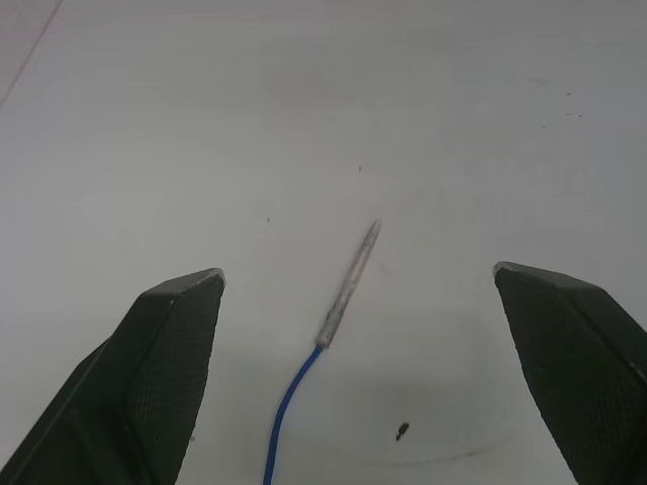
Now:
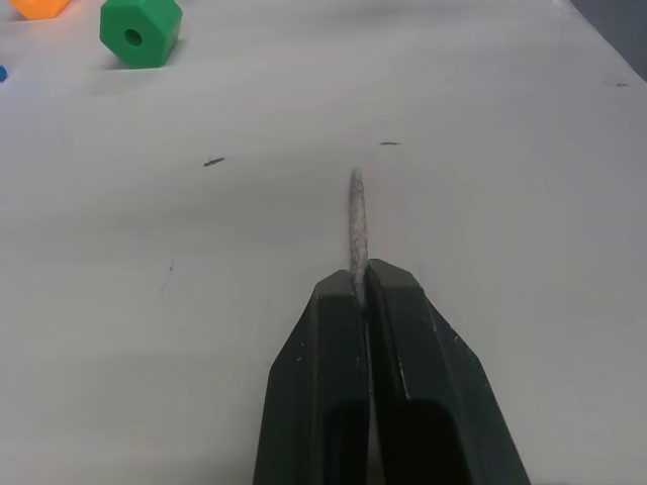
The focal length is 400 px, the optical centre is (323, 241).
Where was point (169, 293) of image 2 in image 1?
[392, 23]
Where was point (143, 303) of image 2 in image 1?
[378, 28]
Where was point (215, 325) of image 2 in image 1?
[420, 36]
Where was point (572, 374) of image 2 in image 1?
[613, 56]
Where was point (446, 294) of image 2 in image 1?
[551, 21]
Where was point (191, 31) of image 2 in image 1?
out of view
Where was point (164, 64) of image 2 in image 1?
out of view
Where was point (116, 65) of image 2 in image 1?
out of view
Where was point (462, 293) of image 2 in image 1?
[561, 21]
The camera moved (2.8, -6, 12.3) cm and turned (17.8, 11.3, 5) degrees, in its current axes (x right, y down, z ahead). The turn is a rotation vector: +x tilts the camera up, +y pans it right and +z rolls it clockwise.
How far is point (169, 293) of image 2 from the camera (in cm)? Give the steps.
In image 1: (392, 23)
Lens distortion: small
With the camera's turn undone = (392, 23) rotated by (-17.8, -11.3, -5) degrees = (297, 165)
Shift in x = 297 - 169 = 128 px
Pixels from centre = 297 - 323 = -26 px
Depth = (focal length * move right - pixels from centre * move ahead) / shift = (400 * 2.8 - (-26) * 12.3) / 128 = (1120 - (-319.8)) / 128 = 1439.8 / 128 = 11.2 cm
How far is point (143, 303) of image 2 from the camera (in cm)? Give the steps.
In image 1: (378, 28)
Lens distortion: small
With the camera's turn undone = (378, 28) rotated by (-17.8, -11.3, -5) degrees = (285, 169)
Shift in x = 285 - 143 = 142 px
Pixels from centre = 285 - 323 = -38 px
Depth = (focal length * move right - pixels from centre * move ahead) / shift = (400 * 2.8 - (-38) * 12.3) / 142 = (1120 - (-467.4)) / 142 = 1587.4 / 142 = 11.2 cm
